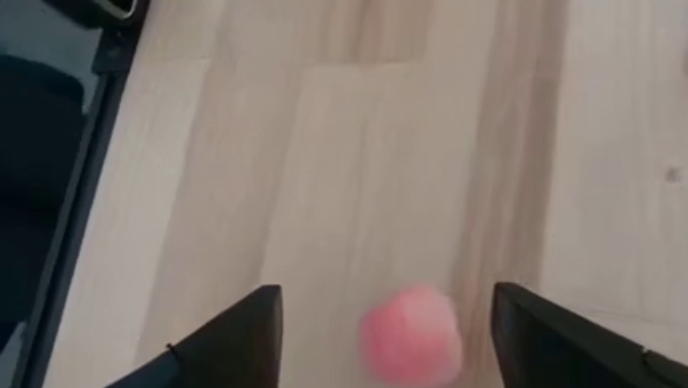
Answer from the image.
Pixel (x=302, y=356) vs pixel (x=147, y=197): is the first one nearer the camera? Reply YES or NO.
YES
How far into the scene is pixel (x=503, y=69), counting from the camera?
The z-distance from the camera to pixel (x=503, y=69) is 0.176 metres.
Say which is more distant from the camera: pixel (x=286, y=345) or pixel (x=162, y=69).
Comparing how far pixel (x=286, y=345) and pixel (x=162, y=69) are from the camera, the farther is pixel (x=162, y=69).
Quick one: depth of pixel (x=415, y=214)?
Along the camera's viewing axis, pixel (x=415, y=214) is 0.173 metres out.
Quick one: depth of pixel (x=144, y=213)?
Pixel (x=144, y=213) appears at a camera distance of 0.215 metres.
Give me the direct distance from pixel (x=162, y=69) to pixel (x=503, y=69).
The 3D distance between pixel (x=162, y=69) and pixel (x=503, y=69) comes to 0.150 metres.
